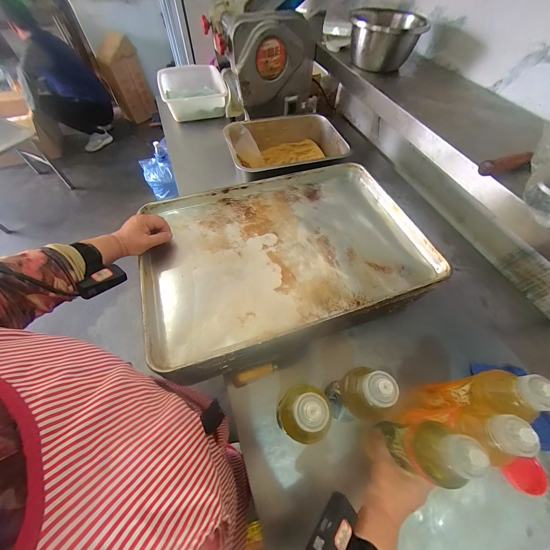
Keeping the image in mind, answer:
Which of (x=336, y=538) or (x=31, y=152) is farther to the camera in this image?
(x=31, y=152)

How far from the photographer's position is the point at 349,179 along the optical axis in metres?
0.68

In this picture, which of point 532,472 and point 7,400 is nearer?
point 7,400

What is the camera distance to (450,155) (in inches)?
17.94

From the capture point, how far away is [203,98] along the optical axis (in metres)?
0.96

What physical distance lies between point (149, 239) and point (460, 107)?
0.76 meters

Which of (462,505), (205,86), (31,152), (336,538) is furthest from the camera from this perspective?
(31,152)

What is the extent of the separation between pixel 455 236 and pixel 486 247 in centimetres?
8.5

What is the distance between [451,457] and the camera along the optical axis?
0.27 m

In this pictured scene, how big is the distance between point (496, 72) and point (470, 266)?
1.591ft

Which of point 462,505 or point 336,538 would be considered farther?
point 462,505

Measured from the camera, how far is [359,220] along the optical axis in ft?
1.92

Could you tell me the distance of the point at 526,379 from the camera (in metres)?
0.31

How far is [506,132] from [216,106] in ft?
3.23

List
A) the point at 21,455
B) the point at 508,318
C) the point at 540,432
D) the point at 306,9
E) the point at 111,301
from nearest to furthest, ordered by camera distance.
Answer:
the point at 21,455 → the point at 540,432 → the point at 508,318 → the point at 306,9 → the point at 111,301

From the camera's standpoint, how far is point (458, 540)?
0.37 meters

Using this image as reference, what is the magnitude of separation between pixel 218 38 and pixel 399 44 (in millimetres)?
490

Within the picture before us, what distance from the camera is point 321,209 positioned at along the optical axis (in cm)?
61.3

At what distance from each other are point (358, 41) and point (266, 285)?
2.231 feet

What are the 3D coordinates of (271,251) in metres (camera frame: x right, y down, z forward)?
(-0.009, -0.053, 0.533)

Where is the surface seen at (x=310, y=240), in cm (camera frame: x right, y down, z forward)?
(8.4, -8.0, 55.0)

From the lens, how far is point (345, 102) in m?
1.09

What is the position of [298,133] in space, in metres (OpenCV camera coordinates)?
(0.081, -0.491, 0.819)
